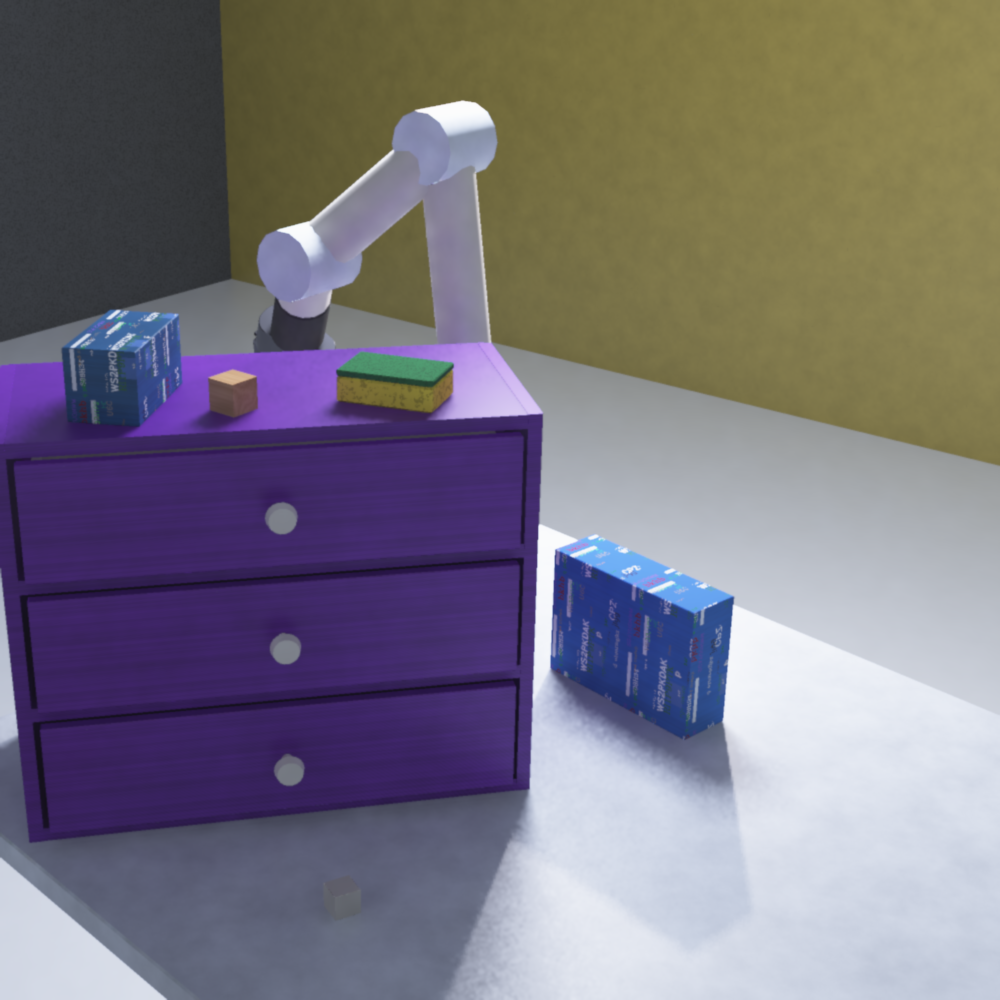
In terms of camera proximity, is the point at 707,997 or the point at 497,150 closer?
the point at 707,997

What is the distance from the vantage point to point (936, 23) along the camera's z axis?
14.734 feet

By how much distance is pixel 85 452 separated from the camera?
1.374 m

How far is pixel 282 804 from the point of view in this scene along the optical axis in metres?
1.537

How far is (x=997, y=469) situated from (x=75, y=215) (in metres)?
3.270

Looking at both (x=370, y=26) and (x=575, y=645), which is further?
(x=370, y=26)

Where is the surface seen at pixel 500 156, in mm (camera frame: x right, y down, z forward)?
(2, -1167, 5512)

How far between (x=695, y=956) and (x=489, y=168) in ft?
14.604

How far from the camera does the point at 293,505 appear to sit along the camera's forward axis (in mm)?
1422

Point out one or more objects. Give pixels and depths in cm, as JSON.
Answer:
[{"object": "box", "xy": [122, 368], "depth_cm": 138.0}]

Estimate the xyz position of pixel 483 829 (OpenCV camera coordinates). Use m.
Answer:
(-0.016, 0.313, 1.542)

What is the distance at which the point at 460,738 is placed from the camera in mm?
1553

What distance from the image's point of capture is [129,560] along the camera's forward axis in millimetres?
1407

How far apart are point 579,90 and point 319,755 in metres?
4.058

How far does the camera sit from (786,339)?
5.067m

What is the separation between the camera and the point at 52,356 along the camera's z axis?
18.087 feet

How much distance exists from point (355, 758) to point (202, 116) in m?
5.006

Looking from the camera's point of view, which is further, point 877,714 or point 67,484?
point 877,714
